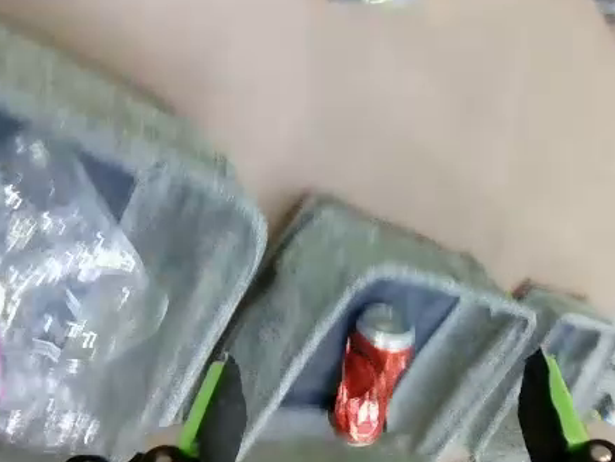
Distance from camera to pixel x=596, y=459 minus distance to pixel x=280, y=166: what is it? -243 mm
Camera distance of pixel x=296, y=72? 300 mm
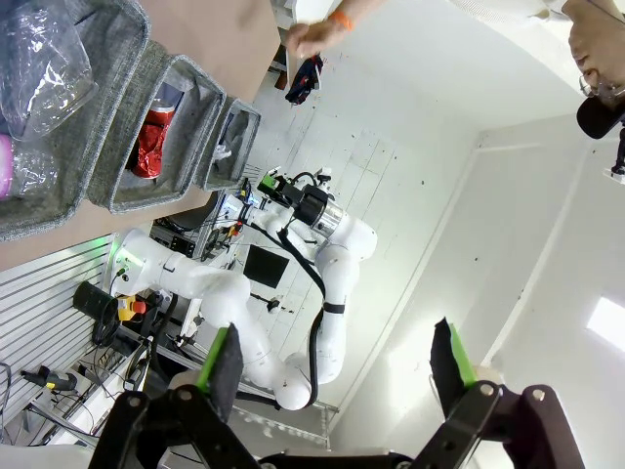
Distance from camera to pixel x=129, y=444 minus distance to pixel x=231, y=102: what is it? -626 mm
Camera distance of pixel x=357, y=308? 3993 mm
